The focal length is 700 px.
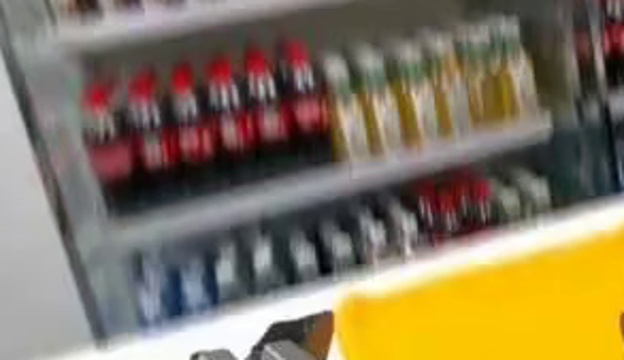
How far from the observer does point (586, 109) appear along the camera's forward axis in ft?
4.221

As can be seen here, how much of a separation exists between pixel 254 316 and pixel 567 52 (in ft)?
3.255

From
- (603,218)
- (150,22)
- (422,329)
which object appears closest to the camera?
(422,329)

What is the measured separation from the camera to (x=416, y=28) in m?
1.378

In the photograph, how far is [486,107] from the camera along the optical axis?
53.10 inches

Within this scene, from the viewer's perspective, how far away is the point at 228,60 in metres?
1.324

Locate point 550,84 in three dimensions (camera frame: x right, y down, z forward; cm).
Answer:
(47.2, -18.9, 133.1)

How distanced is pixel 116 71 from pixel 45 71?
12.4 cm

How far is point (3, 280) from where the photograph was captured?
1.564 metres

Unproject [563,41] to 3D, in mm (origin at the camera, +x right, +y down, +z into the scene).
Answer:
(482, -266, 1285)

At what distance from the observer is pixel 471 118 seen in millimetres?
1348

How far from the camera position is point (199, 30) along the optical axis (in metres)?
1.316

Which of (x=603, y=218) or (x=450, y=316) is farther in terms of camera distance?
(x=603, y=218)

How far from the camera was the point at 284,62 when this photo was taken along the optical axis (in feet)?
4.388

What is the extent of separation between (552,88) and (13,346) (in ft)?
4.043

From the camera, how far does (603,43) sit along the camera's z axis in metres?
1.275

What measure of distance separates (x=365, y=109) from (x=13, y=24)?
585 mm

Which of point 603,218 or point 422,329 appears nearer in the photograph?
point 422,329

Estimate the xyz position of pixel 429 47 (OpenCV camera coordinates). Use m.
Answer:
(0.227, -0.254, 1.331)

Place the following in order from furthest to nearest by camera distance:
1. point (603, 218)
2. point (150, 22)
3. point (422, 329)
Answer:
point (150, 22) > point (603, 218) > point (422, 329)

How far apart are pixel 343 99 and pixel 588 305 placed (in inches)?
36.49

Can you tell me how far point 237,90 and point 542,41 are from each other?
1.954 ft
